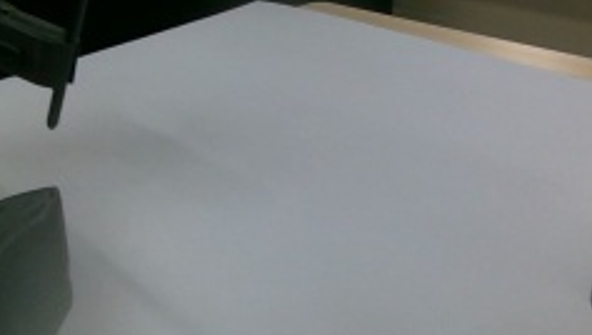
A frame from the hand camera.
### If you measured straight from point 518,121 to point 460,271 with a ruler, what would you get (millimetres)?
Somewhere around 161 mm.

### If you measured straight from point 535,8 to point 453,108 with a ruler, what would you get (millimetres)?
Somewhere around 1293 mm.

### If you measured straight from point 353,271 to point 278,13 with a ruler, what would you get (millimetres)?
Somewhere around 433 mm.

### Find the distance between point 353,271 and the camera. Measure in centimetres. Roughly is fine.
It's about 26 cm away.

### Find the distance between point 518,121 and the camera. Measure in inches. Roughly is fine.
15 in, roughly.

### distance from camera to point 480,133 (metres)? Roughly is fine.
0.36 m.

